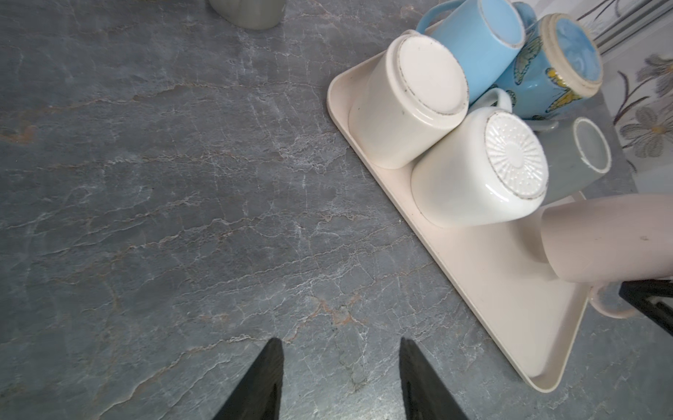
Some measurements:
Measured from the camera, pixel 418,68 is 18.1 centimeters away.
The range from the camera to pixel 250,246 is 19.4 centimeters.
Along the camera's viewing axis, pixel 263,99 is 22.7 centimeters out.
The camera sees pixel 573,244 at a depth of 23.9 centimeters.
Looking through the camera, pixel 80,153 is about 17.0 centimeters away.
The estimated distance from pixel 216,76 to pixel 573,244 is 36.8 centimeters.
